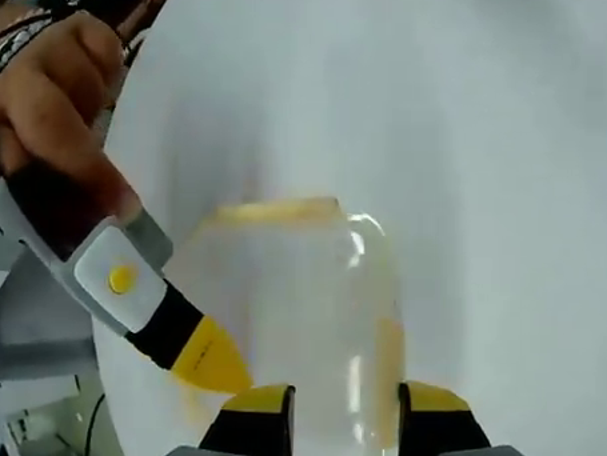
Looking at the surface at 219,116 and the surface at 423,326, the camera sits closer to the surface at 423,326.
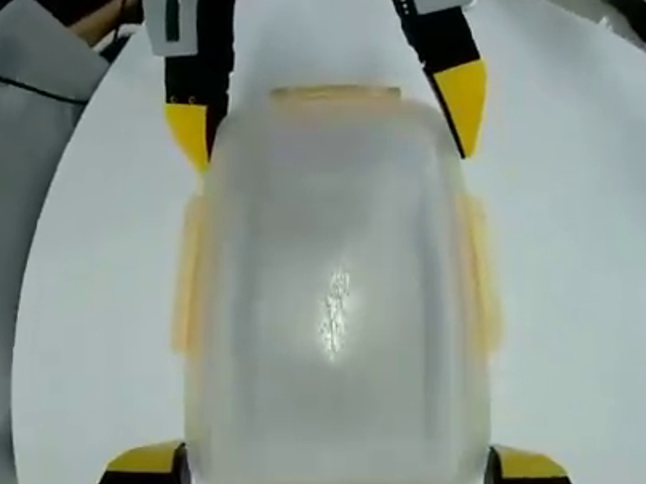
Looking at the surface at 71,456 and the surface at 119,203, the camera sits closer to the surface at 71,456.
